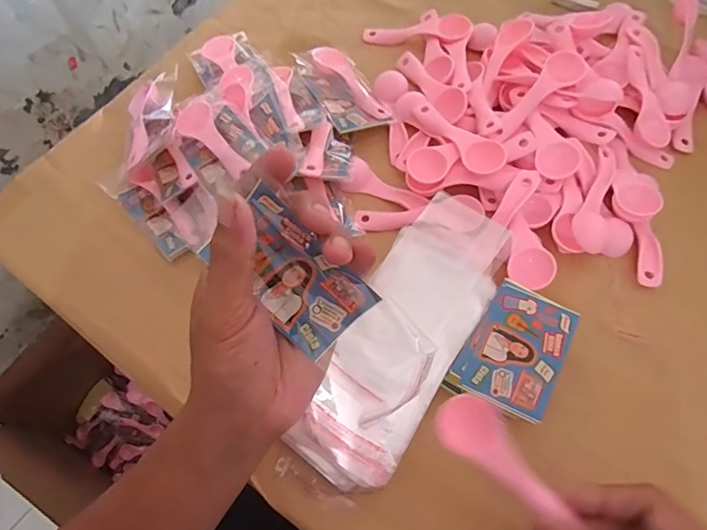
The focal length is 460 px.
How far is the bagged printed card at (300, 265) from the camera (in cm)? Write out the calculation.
Edge pixels: (248, 189), (367, 311)
True span ~ 9.6 cm
Span in the image = sqrt((367 - 248)**2 + (311 - 189)**2) = 170 px
Depth = focal length * true span / span in the image = 460 * 9.6 / 170 = 26.0 cm
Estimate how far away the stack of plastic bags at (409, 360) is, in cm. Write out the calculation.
Edge pixels: (474, 210), (324, 478)
True span ~ 23.7 cm
Span in the image = sqrt((474 - 324)**2 + (478 - 210)**2) = 307 px
Depth = focal length * true span / span in the image = 460 * 23.7 / 307 = 35.5 cm
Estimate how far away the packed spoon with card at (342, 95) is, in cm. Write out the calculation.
Edge pixels: (312, 48), (370, 128)
True span ~ 9.9 cm
Span in the image = sqrt((370 - 312)**2 + (128 - 48)**2) = 99 px
Depth = focal length * true span / span in the image = 460 * 9.9 / 99 = 46.0 cm
